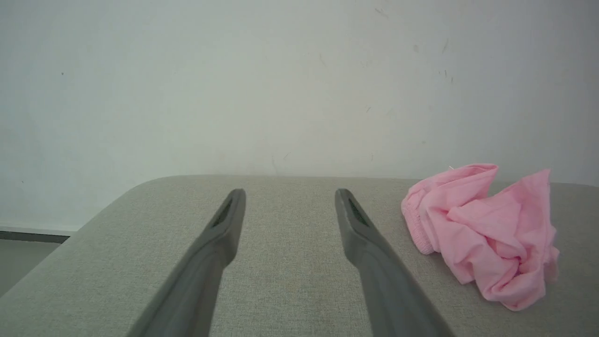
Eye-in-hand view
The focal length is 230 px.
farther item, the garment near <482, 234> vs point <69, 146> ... Point <69, 146>
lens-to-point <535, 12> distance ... 43.2 cm
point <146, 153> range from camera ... 64.3 cm
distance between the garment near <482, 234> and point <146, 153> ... 75.8 cm
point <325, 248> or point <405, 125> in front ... Point <325, 248>
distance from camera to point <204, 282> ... 6.5 cm
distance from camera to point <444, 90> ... 52.1 cm
